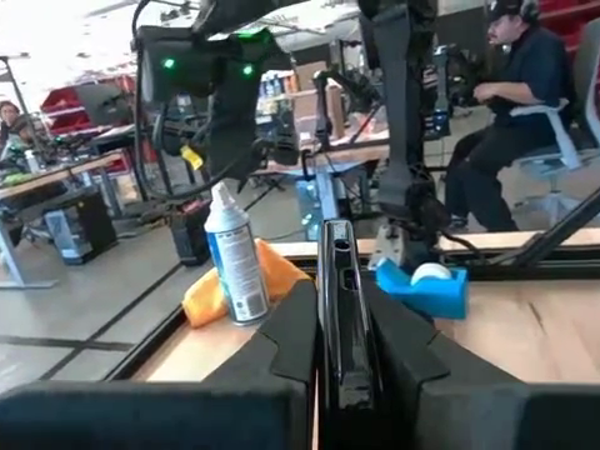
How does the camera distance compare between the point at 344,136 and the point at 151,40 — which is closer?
the point at 151,40

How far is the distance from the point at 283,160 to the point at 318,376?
0.460 meters

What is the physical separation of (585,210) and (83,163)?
393.8 centimetres

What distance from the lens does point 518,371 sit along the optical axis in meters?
0.429

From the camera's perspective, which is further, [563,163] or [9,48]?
[9,48]

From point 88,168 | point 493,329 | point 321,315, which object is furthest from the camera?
point 88,168

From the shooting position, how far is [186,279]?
292.8 centimetres

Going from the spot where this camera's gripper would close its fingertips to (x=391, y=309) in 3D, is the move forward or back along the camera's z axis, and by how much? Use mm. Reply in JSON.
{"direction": "back", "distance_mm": 25}

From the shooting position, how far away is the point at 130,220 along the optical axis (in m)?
4.474

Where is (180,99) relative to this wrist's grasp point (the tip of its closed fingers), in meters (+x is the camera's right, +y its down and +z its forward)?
(-0.140, -0.158, 0.334)

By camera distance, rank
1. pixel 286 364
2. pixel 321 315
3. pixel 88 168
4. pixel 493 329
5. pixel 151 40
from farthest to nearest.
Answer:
1. pixel 88 168
2. pixel 493 329
3. pixel 151 40
4. pixel 321 315
5. pixel 286 364

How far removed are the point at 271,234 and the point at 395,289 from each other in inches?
108.19

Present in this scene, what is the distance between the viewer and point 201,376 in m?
0.516

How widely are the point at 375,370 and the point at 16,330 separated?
3.215 metres

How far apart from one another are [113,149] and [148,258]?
1.471 metres

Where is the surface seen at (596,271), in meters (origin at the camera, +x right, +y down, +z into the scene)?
(0.412, 0.065, 0.562)

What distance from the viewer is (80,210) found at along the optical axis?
3.636 metres

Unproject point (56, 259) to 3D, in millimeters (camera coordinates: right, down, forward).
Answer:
(-2413, 342, 3953)

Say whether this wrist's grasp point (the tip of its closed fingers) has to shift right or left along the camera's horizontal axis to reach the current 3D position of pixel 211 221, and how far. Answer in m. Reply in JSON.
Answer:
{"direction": "left", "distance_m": 0.132}

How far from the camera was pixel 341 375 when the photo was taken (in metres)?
0.074

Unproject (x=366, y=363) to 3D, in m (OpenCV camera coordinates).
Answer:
(0.013, 0.026, 0.076)

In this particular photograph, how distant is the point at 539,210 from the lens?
8.658ft

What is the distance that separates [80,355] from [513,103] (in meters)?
2.710

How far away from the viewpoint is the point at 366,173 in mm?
2666

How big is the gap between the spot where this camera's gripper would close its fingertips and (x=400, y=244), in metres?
0.539

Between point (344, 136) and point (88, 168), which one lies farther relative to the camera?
point (88, 168)

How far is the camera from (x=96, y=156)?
3.941m
